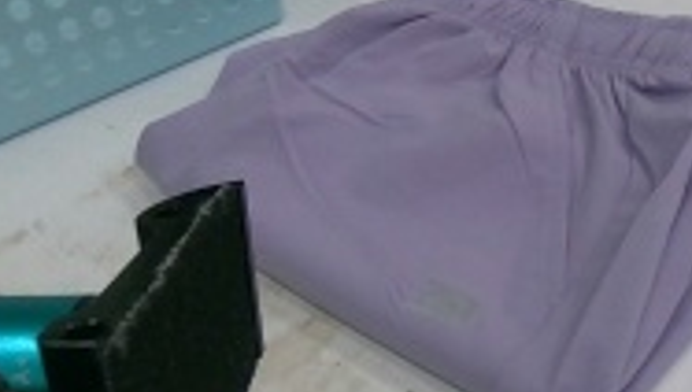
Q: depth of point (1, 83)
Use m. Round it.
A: 0.37m
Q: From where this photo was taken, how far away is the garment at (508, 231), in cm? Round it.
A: 28cm
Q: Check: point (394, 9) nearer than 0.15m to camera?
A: nope
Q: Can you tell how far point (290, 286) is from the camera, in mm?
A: 276mm
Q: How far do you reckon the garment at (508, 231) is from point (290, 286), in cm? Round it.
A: 8cm
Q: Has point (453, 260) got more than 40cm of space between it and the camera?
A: nope
